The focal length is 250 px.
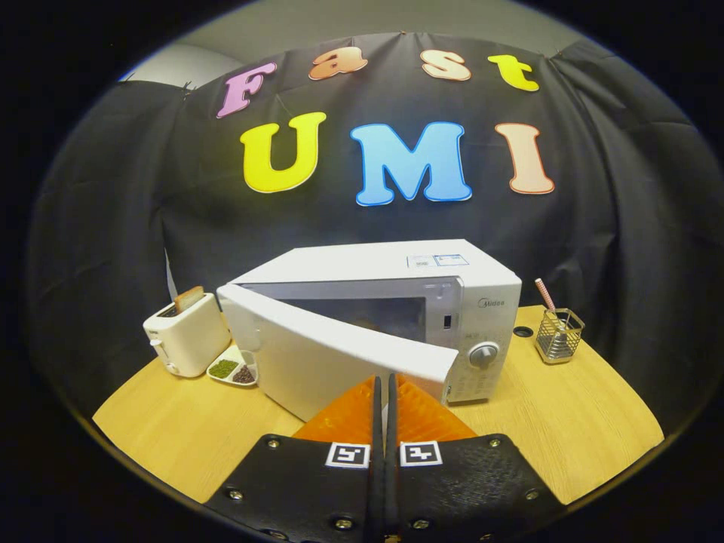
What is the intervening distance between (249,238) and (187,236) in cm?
33.1

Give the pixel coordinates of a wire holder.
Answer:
[559,335]

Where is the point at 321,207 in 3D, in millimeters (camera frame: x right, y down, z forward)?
(-130, -232, 748)

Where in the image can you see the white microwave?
(417, 302)

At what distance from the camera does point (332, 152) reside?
0.698 metres

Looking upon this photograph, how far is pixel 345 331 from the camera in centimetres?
18.2

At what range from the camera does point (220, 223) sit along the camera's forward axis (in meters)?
0.803

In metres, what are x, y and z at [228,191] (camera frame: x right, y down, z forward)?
(-0.499, -0.339, 0.770)

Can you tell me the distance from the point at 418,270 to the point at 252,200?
2.331ft

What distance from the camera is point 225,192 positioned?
0.773 meters

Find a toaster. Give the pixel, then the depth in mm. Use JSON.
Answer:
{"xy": [188, 332], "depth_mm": 454}

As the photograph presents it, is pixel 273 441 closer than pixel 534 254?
Yes

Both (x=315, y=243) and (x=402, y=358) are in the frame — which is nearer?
(x=402, y=358)

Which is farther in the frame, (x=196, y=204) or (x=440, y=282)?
(x=196, y=204)

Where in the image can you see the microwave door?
[331, 354]

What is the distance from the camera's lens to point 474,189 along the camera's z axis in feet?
2.134

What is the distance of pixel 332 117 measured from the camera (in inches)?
26.17

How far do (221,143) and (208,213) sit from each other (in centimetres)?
32.5

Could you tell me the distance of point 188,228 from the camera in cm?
81.9

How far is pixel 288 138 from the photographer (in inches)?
27.69

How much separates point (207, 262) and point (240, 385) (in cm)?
64.8
